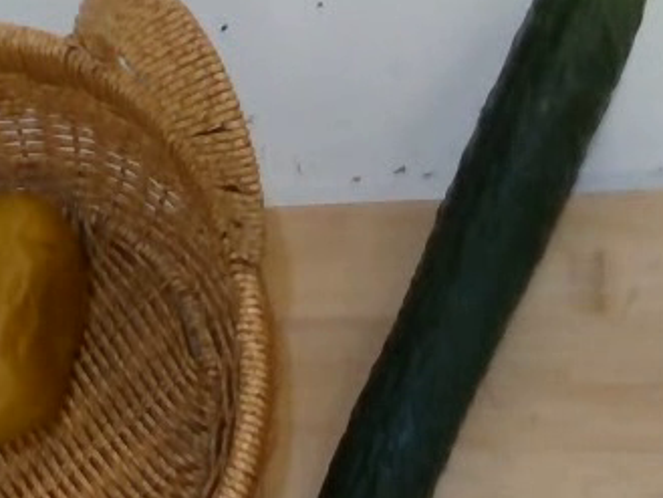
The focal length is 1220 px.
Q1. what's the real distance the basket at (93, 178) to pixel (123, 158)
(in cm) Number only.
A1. 2.0

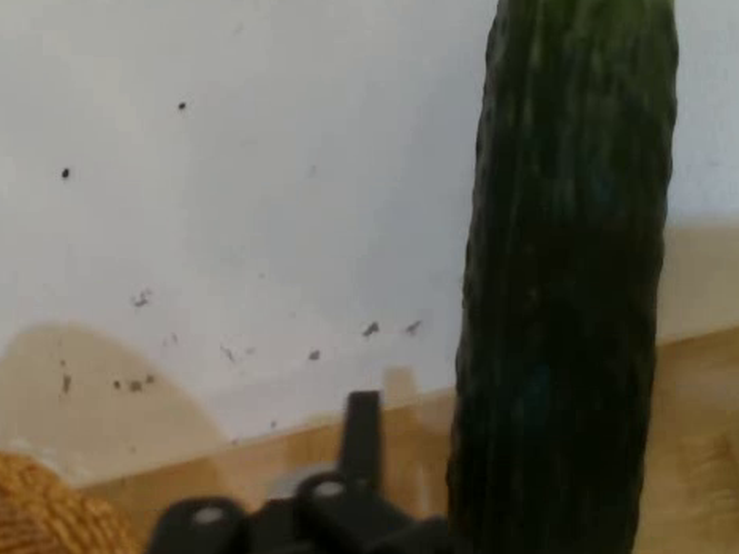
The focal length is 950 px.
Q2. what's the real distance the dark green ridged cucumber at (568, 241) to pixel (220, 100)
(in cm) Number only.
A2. 12.4

